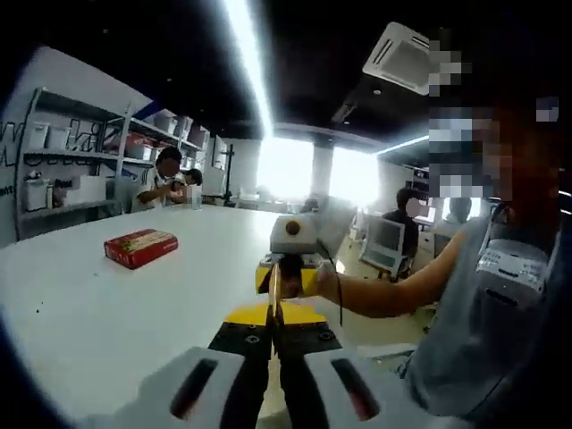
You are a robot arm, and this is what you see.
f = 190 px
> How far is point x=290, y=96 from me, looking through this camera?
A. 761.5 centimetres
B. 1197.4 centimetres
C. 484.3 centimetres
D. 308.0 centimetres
D
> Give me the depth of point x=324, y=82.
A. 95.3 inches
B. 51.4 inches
A
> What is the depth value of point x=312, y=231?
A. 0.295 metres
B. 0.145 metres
A
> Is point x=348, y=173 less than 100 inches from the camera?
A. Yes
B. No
B
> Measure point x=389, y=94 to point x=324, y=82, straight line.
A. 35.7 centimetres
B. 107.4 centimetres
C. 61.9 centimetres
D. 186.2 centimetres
B
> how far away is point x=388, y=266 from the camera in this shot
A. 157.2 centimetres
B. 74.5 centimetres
A
